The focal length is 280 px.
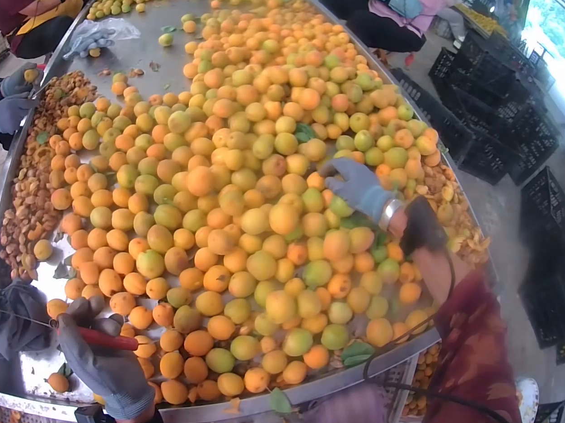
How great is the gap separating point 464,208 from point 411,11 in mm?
1021

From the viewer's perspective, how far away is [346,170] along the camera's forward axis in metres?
0.439

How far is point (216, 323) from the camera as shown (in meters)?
0.365

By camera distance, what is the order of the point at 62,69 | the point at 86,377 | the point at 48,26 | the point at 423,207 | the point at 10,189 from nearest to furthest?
1. the point at 86,377
2. the point at 423,207
3. the point at 10,189
4. the point at 62,69
5. the point at 48,26

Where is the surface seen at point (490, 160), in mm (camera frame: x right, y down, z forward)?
(1200, -264, 1227)

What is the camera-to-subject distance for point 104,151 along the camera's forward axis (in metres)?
0.455

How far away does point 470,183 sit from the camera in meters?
1.287

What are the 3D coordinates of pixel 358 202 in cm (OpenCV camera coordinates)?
(11.7, -1.2, 41.3)

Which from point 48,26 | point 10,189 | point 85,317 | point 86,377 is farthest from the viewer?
point 48,26

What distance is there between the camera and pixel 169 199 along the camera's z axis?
0.441 metres

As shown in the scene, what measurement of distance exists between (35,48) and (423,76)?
8.096ft

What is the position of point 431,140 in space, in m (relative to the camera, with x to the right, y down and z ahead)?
(0.342, -0.152, 0.549)

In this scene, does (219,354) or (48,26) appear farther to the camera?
(48,26)

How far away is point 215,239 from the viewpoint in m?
0.403

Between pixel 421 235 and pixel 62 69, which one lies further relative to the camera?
pixel 62 69

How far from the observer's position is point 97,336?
22.2cm

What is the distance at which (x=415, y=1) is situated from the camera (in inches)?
36.81

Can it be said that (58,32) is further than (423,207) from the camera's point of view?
Yes

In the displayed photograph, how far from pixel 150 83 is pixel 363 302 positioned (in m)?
0.710

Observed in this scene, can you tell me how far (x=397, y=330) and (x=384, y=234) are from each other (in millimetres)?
173

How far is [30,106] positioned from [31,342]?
0.539 meters

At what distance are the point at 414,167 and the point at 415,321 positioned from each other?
310 millimetres

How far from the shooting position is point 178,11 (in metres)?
0.825
